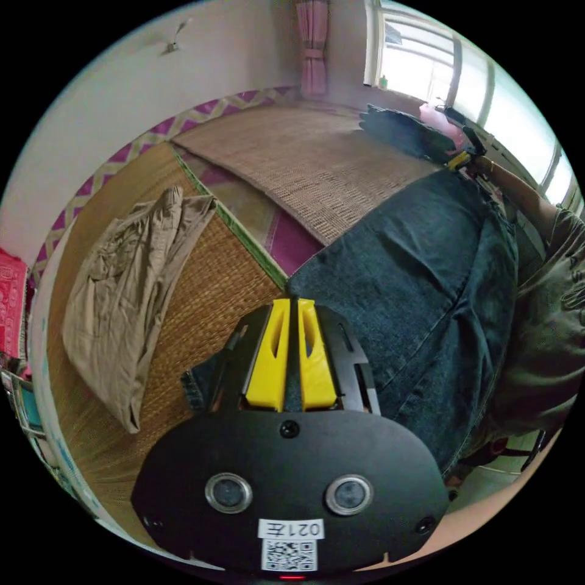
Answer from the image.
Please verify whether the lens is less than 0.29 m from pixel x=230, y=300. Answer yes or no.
yes
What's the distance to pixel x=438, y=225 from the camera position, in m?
It's roughly 0.264 m from the lens.
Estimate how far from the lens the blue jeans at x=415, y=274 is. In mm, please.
I'd say 221 mm.
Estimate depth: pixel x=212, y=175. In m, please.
It's roughly 0.373 m from the lens.
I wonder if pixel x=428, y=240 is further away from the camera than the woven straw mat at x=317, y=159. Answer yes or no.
no
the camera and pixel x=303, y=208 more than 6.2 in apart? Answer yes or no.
yes
